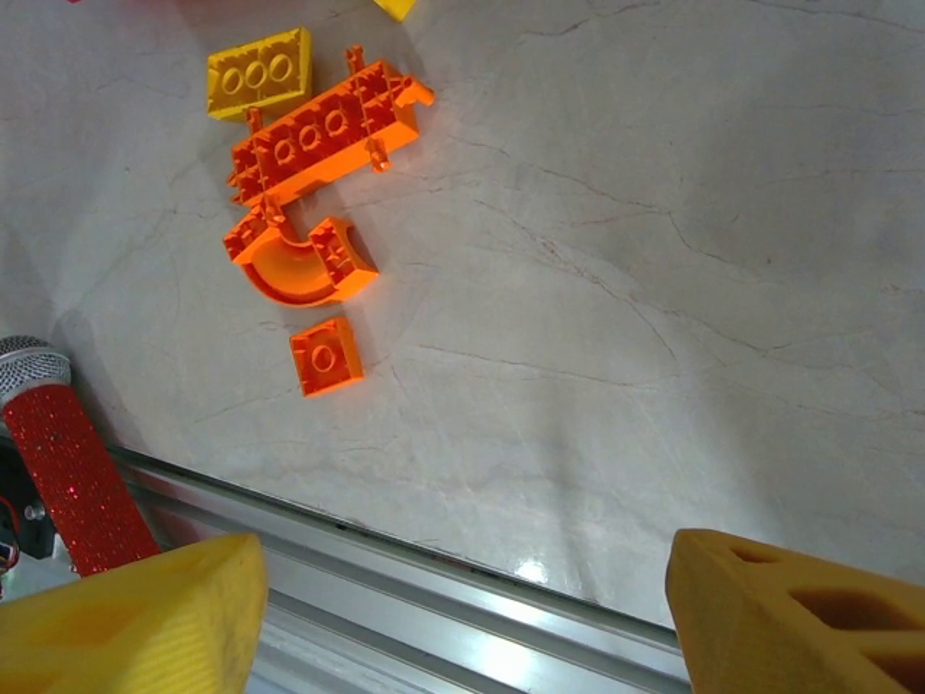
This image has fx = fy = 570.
The gripper-frame move from the fingertips to the yellow plastic brick at <265, 73> is 0.10 m left, 0.07 m up and 0.24 m forward.
